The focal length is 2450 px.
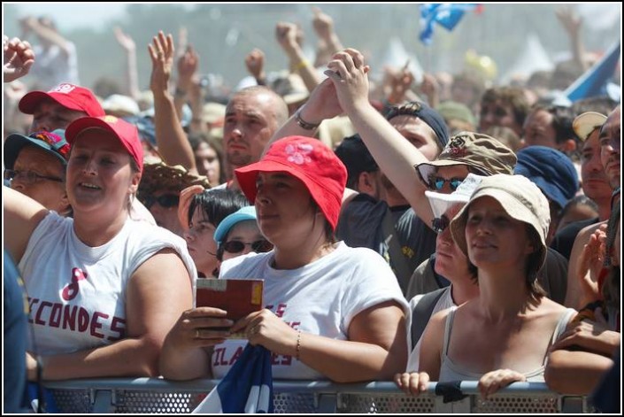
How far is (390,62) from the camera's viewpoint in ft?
152

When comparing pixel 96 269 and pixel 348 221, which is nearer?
pixel 96 269

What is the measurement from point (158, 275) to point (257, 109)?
496 centimetres

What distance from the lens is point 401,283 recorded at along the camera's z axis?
10.5 m

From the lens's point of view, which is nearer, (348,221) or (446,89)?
(348,221)

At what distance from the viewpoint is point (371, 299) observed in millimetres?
8258

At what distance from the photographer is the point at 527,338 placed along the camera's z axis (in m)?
7.92

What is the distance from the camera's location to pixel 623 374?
240 inches

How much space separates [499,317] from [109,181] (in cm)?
187

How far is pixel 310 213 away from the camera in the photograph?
8828 millimetres

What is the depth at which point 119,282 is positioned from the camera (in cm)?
880

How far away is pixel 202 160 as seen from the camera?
52.9 ft

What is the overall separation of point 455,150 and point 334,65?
676 mm

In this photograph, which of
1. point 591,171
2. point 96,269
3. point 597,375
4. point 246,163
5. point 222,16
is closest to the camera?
point 597,375

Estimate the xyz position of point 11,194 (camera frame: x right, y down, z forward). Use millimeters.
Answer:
(-1142, -54, 9305)

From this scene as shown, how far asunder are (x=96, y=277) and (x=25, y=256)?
36 centimetres

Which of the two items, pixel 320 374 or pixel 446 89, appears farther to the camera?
pixel 446 89

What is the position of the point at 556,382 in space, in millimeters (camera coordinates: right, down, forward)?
(731, 522, 7320)

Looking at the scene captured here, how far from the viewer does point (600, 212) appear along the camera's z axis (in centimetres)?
1123

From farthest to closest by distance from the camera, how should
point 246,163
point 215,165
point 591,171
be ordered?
1. point 215,165
2. point 246,163
3. point 591,171

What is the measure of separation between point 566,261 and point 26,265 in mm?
2177

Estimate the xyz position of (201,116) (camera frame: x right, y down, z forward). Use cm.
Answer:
(-93, -77, 2055)

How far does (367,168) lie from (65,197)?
1938mm
